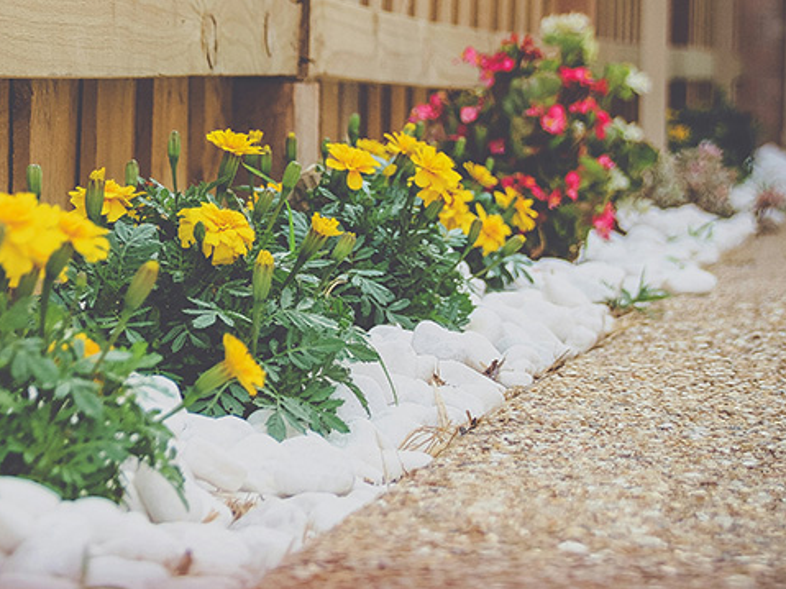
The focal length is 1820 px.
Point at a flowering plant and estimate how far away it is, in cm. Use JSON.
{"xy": [548, 130], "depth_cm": 194.3}
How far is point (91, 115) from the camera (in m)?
1.440
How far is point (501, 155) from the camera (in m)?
1.977
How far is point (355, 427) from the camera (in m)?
1.237
